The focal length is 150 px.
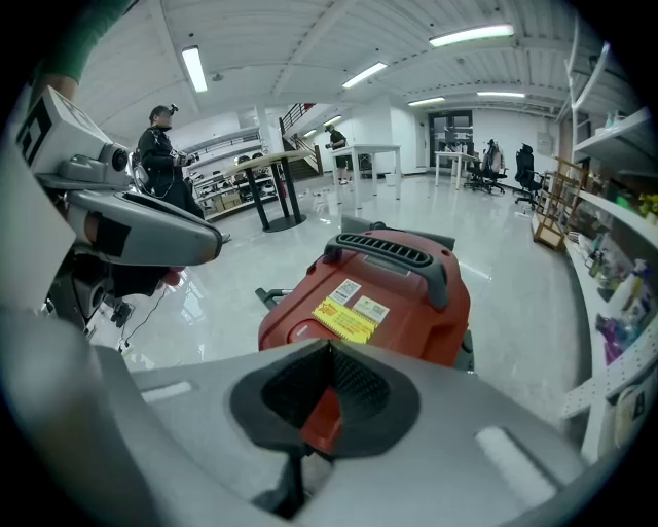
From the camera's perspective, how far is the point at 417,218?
1.405m

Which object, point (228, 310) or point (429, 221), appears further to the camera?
point (429, 221)

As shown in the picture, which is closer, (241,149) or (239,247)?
(239,247)

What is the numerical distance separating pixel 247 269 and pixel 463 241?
1677 mm

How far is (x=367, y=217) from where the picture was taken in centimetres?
158.8

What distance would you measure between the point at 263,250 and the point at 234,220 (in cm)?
202.6

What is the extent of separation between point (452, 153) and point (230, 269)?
3.959 meters

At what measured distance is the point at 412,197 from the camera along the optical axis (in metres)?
2.135

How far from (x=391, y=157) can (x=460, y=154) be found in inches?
97.34

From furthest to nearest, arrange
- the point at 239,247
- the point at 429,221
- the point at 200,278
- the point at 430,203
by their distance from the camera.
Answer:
the point at 430,203 → the point at 239,247 → the point at 429,221 → the point at 200,278

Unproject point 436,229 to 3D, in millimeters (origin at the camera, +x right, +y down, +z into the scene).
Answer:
(911, -303, 1182)

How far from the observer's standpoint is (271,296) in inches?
29.01

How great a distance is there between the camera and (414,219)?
4.574ft

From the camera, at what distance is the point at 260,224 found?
204.9 cm

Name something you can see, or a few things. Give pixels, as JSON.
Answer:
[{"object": "person", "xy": [160, 154]}, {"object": "vacuum cleaner", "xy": [382, 292]}]

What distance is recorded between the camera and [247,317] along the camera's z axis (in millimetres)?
706

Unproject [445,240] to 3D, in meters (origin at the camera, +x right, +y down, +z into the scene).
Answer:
(0.216, -0.045, 0.253)

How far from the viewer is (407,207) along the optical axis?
5.701 feet
